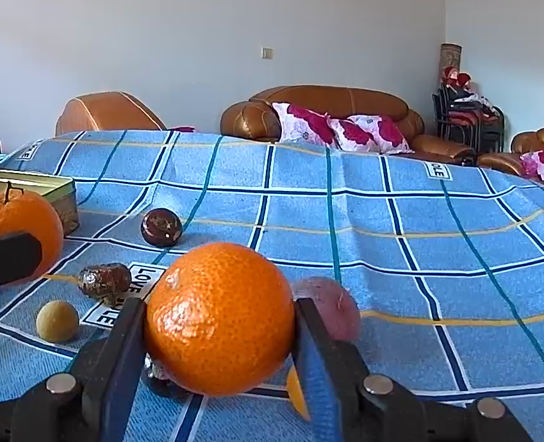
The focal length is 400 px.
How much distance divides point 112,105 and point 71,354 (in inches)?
57.60

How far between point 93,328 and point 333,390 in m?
0.21

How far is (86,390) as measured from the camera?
0.225 feet

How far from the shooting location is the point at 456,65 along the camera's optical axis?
13.054 feet

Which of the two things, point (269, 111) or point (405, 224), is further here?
point (269, 111)

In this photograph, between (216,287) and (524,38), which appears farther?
(524,38)

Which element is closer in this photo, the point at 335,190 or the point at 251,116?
the point at 335,190

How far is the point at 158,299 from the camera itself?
0.10m

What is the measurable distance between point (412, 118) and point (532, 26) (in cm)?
183.3

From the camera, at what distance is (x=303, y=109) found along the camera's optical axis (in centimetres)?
266.0

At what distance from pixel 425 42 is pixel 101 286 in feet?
14.89

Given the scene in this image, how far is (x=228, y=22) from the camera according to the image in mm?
2677

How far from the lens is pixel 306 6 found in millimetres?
2971

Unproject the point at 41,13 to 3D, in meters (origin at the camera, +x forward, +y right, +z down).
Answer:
(1.947, -1.436, -1.346)

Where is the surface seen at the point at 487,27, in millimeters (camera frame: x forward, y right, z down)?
(3536, 2499, -2083)

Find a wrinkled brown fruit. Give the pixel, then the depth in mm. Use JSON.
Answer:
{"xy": [102, 279], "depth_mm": 250}

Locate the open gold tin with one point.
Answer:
(32,182)

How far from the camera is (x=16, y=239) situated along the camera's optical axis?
0.398ft

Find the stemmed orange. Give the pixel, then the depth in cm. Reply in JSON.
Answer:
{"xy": [20, 215], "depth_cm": 13.5}

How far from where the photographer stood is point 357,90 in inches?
128.48
